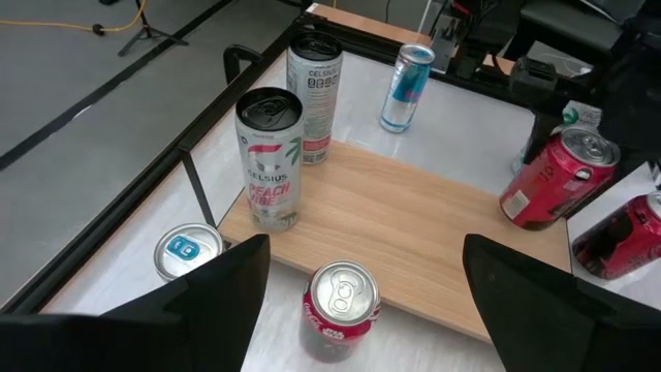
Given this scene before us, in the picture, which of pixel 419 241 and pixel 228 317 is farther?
pixel 419 241

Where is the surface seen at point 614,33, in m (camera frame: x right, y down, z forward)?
(0.700, -0.388, 0.825)

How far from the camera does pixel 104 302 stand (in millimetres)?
352

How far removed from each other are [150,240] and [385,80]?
0.504 metres

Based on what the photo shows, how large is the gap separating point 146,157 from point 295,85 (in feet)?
4.710

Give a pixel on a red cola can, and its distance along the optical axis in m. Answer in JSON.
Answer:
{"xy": [341, 311], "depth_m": 0.258}

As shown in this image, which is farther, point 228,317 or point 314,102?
point 314,102

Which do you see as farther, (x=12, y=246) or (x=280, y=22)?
(x=280, y=22)

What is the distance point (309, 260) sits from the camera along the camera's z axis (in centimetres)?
36.0

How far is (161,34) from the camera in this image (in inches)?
83.38

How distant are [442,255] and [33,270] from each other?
4.684 feet

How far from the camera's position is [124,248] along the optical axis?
0.392 metres

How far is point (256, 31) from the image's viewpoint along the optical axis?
2.325 metres

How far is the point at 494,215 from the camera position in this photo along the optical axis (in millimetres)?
429

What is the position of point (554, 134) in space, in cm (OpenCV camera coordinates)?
(22.7, -5.6, 34.0)

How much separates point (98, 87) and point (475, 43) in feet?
6.349

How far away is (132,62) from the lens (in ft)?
6.381

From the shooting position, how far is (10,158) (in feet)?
4.727
